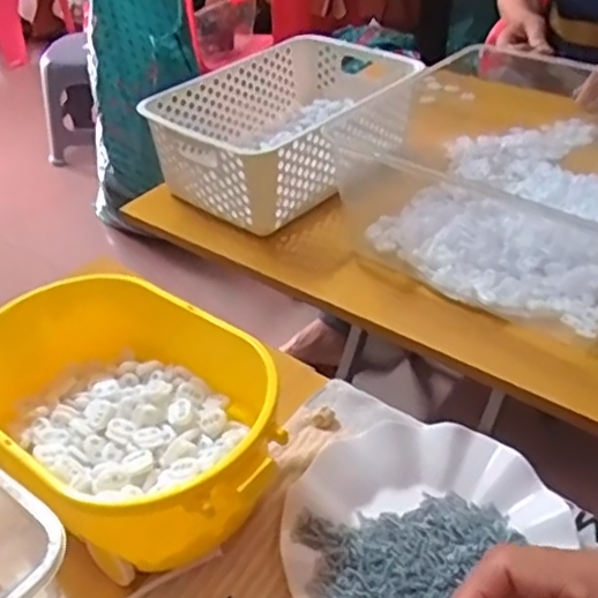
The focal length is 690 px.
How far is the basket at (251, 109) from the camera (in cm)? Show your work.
Opposite edges: (162, 174), (423, 65)
True size ≈ 35.1 cm
Apparent size = √((423 - 162)² + (174 - 65)²) = 283 px
Distance = focal length · true size / apparent size = 690 · 35.1 / 283 = 85.6 cm
